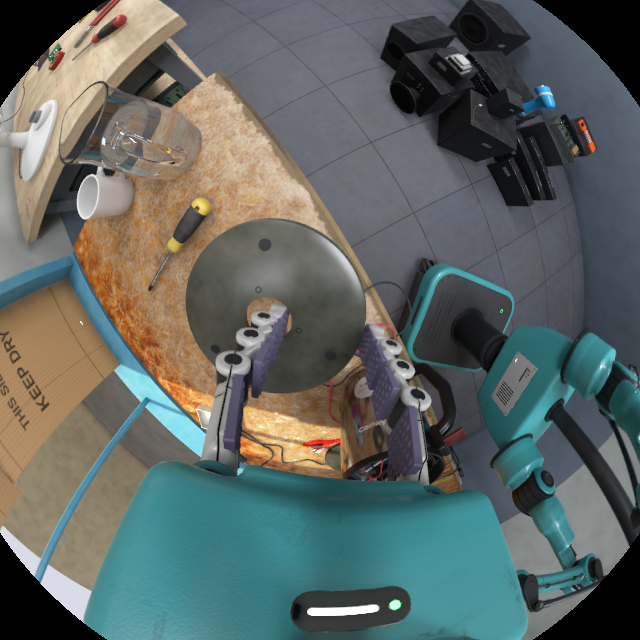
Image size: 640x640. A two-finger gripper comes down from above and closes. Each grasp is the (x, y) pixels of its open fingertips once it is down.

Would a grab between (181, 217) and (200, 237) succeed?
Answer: Yes

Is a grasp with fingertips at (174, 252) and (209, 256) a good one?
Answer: No

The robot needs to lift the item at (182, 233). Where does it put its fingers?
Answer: [[174, 226], [210, 227]]

